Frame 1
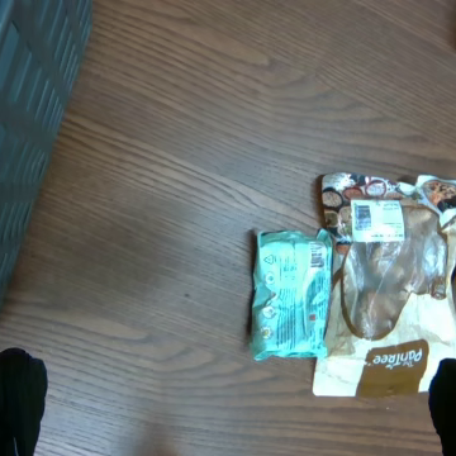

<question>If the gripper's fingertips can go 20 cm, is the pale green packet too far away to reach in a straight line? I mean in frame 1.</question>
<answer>yes</answer>
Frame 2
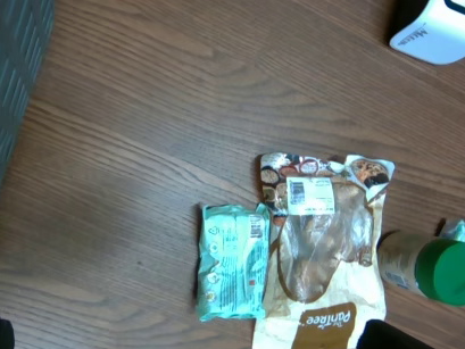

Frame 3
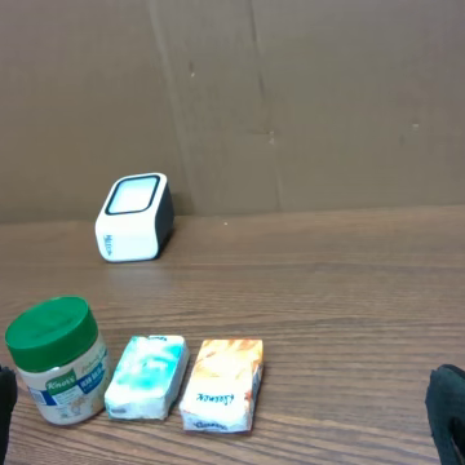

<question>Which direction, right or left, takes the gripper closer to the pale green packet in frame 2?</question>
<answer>right</answer>
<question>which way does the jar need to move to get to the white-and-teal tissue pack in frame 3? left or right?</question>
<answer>right</answer>
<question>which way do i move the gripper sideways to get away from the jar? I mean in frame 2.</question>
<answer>left</answer>
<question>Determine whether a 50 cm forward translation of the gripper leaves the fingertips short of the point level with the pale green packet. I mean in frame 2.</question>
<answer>no</answer>
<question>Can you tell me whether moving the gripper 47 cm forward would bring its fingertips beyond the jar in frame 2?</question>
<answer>yes</answer>
